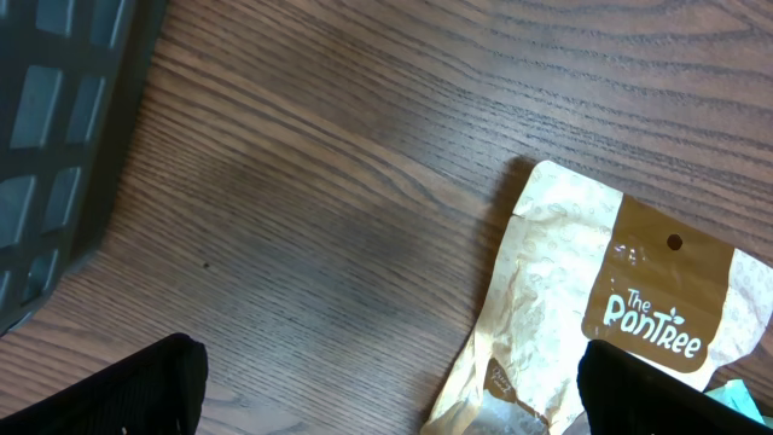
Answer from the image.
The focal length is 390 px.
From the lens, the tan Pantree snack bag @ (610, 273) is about 17.2 centimetres away.
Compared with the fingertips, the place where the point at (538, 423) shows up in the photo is lower.
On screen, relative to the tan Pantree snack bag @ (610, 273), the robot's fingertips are lower.
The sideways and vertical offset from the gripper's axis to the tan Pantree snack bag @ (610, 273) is 9.9 centimetres right and 2.6 centimetres down.
